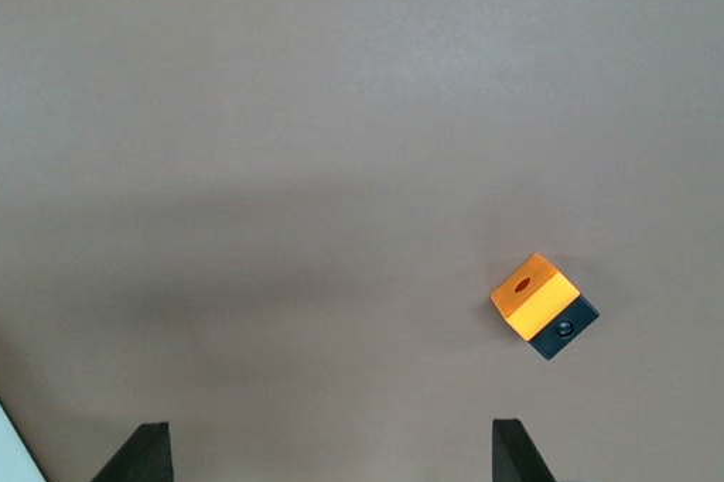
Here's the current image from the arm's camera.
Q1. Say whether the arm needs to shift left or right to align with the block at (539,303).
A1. Right.

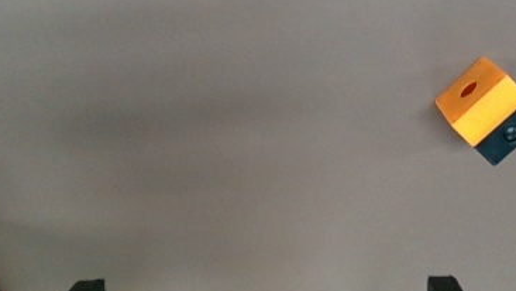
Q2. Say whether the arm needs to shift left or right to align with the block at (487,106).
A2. Right.

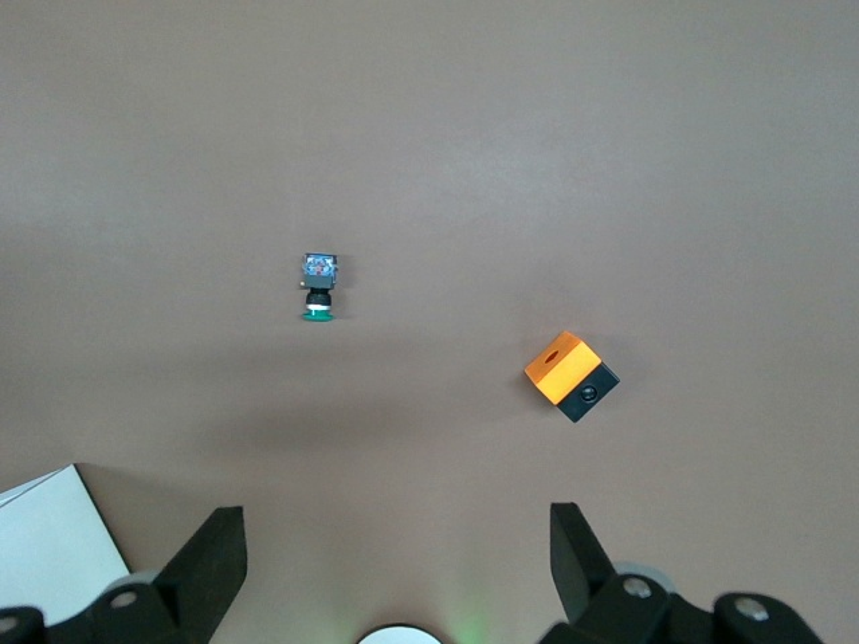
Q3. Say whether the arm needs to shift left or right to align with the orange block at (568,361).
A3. Right.

